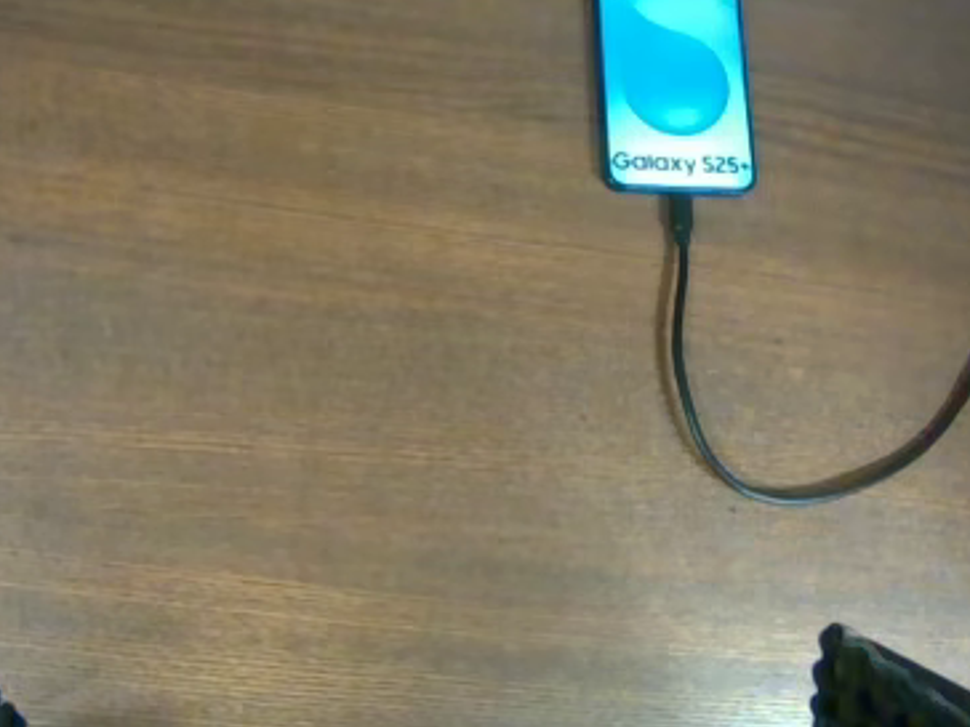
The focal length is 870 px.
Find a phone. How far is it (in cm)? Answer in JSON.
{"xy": [670, 19], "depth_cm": 42.9}
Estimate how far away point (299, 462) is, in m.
0.37
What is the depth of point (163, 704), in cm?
34.9
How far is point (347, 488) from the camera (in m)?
0.37
